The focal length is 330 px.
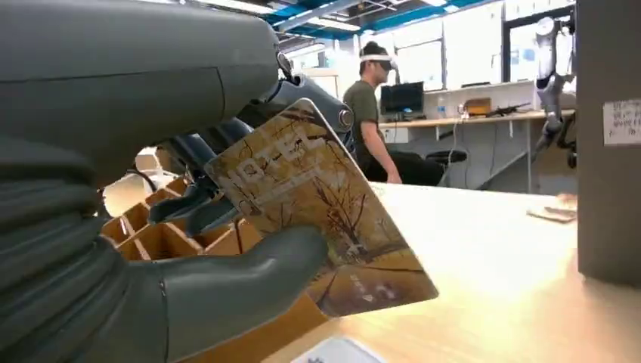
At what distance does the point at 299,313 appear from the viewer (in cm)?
22.3

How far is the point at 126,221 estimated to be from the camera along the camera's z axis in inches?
12.24

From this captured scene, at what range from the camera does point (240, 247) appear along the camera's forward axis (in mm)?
197
